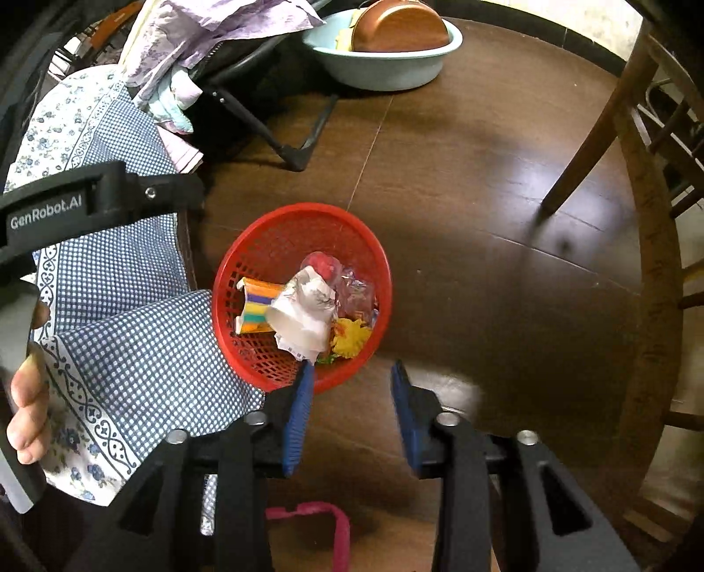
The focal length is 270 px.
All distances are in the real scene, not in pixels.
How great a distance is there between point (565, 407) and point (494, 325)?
0.677ft

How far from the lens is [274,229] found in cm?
31.5

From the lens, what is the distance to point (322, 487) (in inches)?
15.27

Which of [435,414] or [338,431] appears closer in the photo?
[435,414]

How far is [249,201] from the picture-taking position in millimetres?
538

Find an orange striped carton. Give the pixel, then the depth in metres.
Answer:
(258,308), 0.313 metres

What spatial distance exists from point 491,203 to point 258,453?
0.507 meters

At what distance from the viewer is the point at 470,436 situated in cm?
6.6

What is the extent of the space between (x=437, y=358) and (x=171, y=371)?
14.09 inches

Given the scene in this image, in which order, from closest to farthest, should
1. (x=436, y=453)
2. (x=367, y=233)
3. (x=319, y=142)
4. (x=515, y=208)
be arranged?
(x=436, y=453) → (x=367, y=233) → (x=515, y=208) → (x=319, y=142)

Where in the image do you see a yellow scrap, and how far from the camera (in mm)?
(352, 336), 330 mm

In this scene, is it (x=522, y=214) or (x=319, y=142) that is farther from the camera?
(x=319, y=142)

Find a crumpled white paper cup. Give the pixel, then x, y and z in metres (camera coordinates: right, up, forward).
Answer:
(304,308), at (-0.060, -0.010, 0.328)

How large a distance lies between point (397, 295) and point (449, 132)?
37.7cm

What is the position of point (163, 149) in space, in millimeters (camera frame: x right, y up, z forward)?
(-338, 267, 337)

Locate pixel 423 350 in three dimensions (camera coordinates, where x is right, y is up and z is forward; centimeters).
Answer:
(10.8, -7.7, 40.6)

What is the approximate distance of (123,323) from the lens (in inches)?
7.08

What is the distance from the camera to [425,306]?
1.373 ft

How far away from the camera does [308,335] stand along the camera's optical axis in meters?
0.318

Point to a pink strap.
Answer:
[341,535]

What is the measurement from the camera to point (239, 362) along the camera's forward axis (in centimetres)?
27.2
